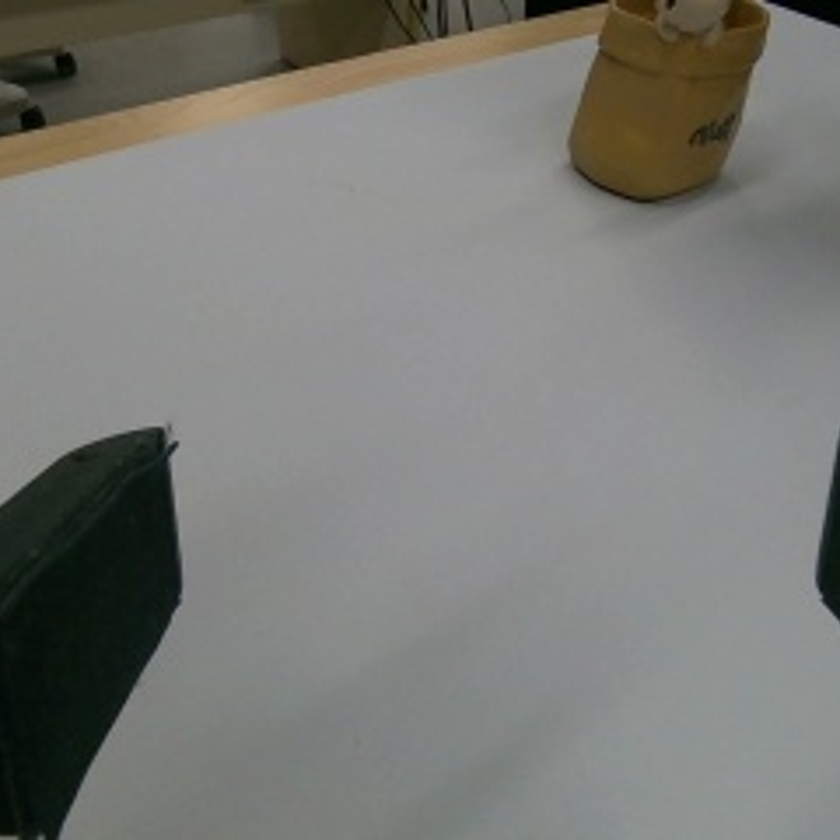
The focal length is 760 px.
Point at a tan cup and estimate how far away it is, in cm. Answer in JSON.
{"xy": [659, 113], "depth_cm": 34.1}
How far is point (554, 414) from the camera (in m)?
0.264
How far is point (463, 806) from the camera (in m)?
0.171
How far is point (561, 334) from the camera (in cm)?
29.5
